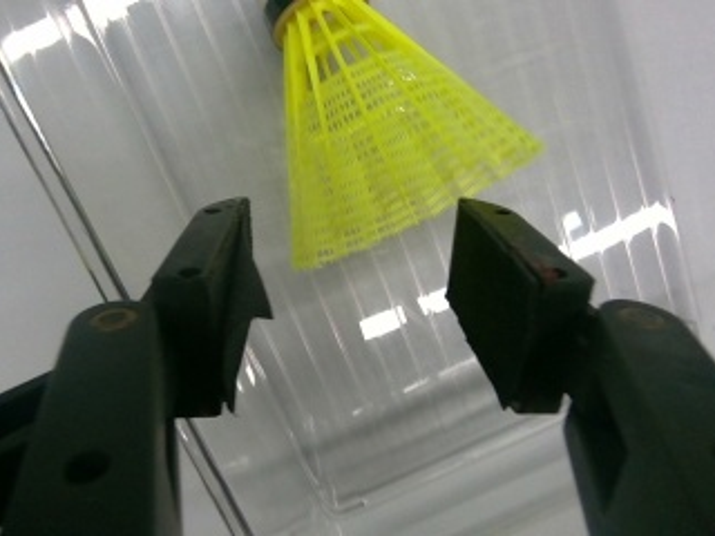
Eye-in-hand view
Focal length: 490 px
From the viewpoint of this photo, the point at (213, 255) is 82 mm away.
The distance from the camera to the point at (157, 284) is 76 mm.
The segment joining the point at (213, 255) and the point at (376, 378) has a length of 98 mm.
